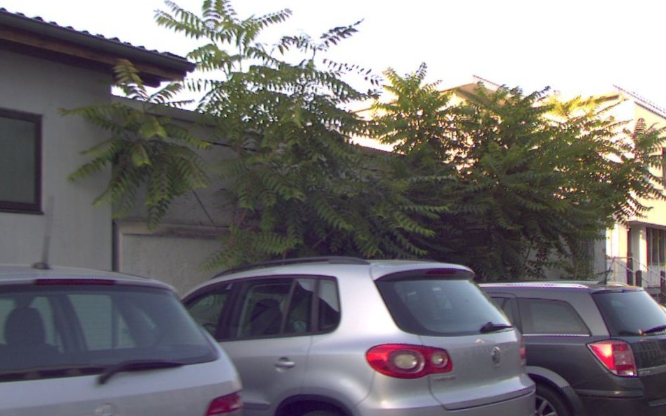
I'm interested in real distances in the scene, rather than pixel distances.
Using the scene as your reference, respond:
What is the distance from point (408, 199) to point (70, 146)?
4917 mm

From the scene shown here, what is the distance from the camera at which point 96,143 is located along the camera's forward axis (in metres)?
7.14

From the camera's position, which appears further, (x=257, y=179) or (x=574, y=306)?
(x=257, y=179)

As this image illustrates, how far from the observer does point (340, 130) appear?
9146 mm

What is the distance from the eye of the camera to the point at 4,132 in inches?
271

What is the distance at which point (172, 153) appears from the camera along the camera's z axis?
8465mm

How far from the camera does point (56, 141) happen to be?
23.9ft

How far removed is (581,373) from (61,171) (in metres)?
5.44

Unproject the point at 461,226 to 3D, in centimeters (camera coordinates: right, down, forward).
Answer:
(203, 30, 1127)

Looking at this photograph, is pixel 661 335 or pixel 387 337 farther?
pixel 661 335

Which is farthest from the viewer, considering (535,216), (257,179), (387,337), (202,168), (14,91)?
(535,216)

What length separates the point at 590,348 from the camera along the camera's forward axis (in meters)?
5.85

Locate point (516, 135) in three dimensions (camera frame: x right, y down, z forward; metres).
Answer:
(3.00, -1.13, 11.86)

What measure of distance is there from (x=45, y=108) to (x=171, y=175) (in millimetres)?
1497

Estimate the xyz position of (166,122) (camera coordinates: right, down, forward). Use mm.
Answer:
(-1939, -953, 7987)

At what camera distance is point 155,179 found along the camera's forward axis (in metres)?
8.05

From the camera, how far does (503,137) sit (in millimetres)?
11980

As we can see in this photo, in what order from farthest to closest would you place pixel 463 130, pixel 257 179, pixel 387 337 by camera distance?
pixel 463 130 > pixel 257 179 > pixel 387 337

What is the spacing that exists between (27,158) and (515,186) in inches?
282

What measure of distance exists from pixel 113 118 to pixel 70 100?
489 millimetres

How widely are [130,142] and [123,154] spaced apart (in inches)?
8.4

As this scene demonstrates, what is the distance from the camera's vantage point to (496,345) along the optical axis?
14.9 feet
